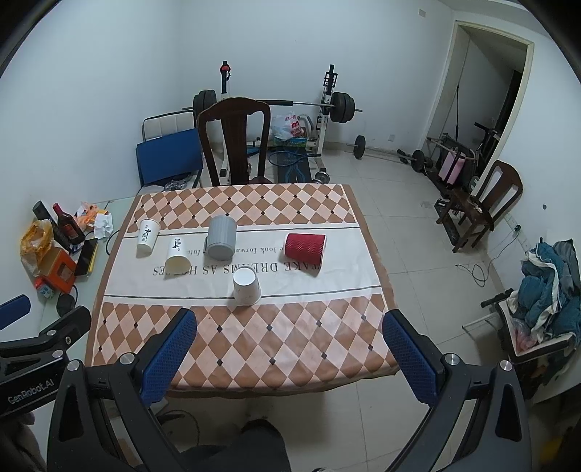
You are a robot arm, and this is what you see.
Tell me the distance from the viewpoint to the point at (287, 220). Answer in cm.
75.1 cm.
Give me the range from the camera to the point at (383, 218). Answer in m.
1.908 m.
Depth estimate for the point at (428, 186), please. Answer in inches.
94.0 in.
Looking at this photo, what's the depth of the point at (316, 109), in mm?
2188 mm.
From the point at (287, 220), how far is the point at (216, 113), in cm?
81.8 cm.
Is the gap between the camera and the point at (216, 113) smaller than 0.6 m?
No.
